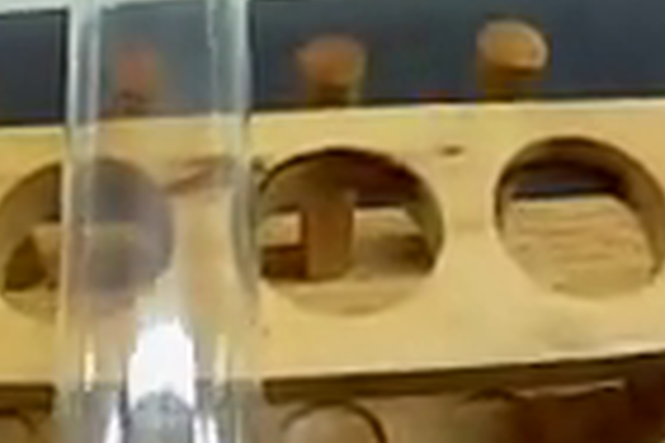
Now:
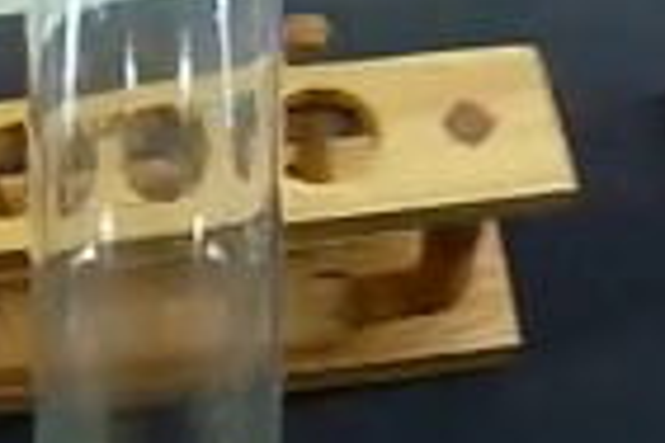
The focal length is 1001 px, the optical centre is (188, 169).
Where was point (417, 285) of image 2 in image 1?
[608, 420]
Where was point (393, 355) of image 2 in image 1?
out of view
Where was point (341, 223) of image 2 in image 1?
[620, 358]
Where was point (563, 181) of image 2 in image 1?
out of view
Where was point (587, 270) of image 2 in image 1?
out of view
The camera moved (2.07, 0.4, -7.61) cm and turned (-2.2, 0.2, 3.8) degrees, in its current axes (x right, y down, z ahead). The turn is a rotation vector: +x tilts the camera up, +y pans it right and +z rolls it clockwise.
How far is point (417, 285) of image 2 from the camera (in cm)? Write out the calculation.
Same point in image 1: (608, 420)
Lens distortion: too large to triangulate
Depth ≈ 23.7 cm
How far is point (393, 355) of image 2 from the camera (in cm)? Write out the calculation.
Same point in image 1: out of view, so can't triangulate
Depth ≈ 23.7 cm
